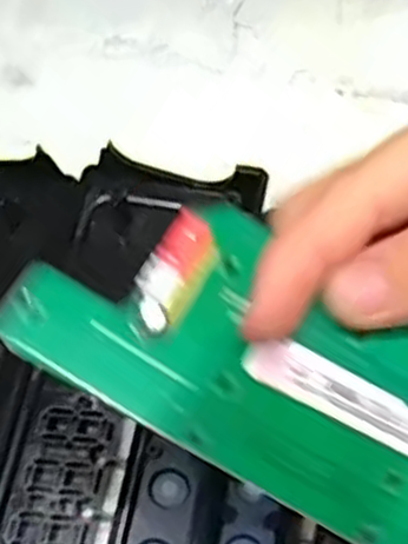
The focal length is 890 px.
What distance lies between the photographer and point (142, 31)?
37.0cm

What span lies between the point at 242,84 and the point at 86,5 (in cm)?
7.5

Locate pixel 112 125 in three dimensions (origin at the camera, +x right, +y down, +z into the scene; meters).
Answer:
(-0.035, -0.057, 0.352)

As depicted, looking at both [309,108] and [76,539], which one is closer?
[76,539]

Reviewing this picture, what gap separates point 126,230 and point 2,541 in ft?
0.379

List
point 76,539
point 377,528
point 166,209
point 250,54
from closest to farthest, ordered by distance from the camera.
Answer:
point 377,528 → point 76,539 → point 166,209 → point 250,54

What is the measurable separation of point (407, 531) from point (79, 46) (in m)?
0.250

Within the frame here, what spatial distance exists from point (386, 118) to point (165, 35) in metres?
0.096

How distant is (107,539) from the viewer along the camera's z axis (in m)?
0.266

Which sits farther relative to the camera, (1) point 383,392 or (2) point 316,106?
(2) point 316,106

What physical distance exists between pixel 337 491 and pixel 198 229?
66 mm

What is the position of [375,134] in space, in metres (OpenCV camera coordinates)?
(0.067, -0.054, 0.347)

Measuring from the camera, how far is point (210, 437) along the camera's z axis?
0.634 feet

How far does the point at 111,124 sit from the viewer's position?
1.156 ft

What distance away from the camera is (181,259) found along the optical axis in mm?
201

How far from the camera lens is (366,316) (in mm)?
197

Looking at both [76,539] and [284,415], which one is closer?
[284,415]

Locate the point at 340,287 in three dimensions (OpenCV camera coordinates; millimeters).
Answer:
(31, 4, 202)

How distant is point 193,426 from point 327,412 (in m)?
0.030

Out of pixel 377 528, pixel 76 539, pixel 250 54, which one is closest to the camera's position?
pixel 377 528

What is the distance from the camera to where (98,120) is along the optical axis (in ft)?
1.154

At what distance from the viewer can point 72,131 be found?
35.0 cm

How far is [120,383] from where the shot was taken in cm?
19.4
